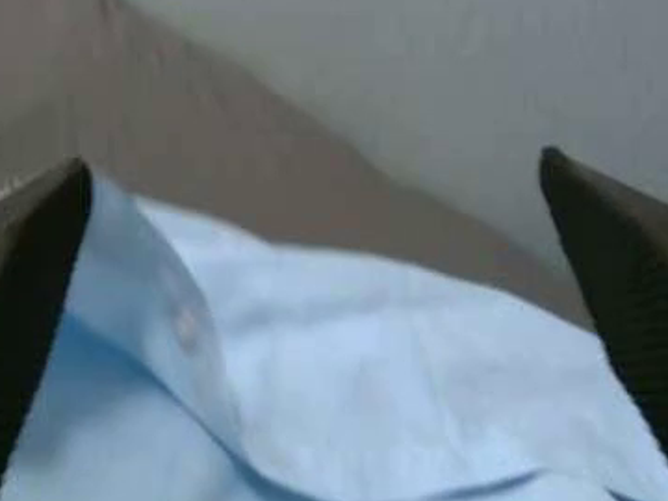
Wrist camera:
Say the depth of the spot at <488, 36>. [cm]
47.7 cm.
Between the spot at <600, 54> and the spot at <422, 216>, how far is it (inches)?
6.8 in.
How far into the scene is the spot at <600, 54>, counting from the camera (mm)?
441 mm.
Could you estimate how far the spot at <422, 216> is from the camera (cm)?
54.4 cm.
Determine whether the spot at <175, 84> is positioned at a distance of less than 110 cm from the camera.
Yep.
